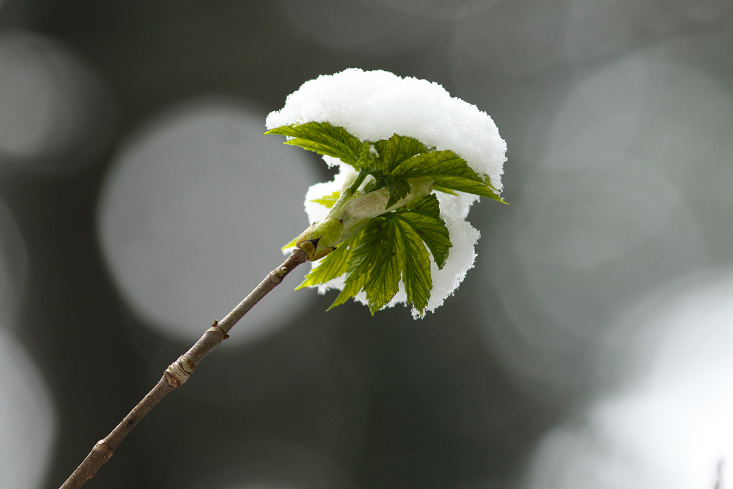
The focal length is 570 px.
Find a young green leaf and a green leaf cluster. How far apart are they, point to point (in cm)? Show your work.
Young green leaf: at (392, 256), depth ≈ 14.2 cm
Green leaf cluster: at (390, 161), depth ≈ 13.0 cm
Gap in the image plane ≈ 2.2 cm
Depth gap = 14.2 − 13.0 = 1.2 cm
Straight-line distance = √(gap in the image plane² + depth gap²) = √(2.2² + 1.2²) = 2.5 cm
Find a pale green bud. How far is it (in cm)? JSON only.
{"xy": [320, 238], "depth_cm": 12.4}
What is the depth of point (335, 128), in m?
0.131
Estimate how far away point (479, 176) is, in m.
0.132
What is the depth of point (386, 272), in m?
0.142
